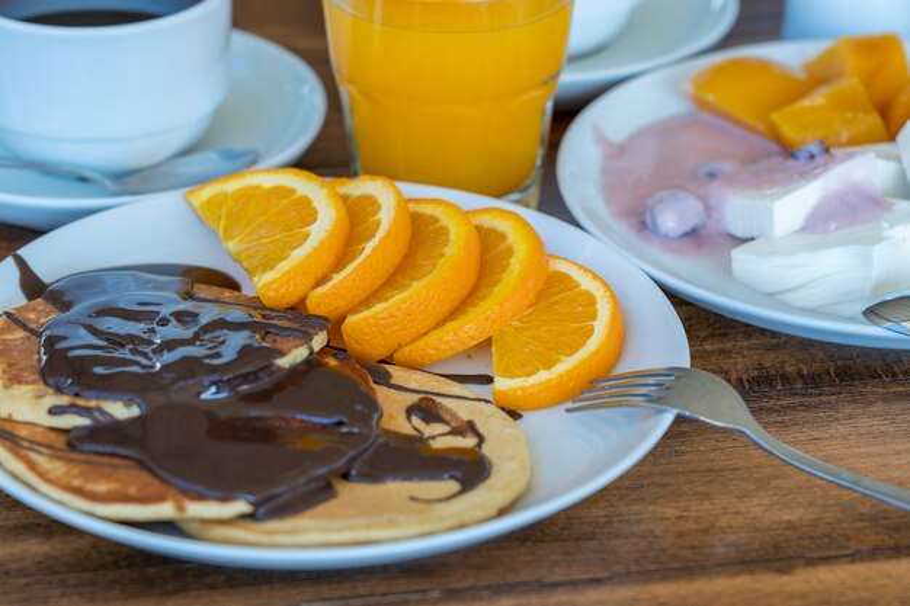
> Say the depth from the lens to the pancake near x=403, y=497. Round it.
Approx. 47 cm
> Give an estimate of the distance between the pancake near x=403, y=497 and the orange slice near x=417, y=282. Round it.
Approx. 10 cm
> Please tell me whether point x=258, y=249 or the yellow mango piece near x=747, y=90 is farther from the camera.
The yellow mango piece near x=747, y=90
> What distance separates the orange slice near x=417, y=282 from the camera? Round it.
Approx. 54 cm
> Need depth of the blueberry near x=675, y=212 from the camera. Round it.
Approx. 61 cm
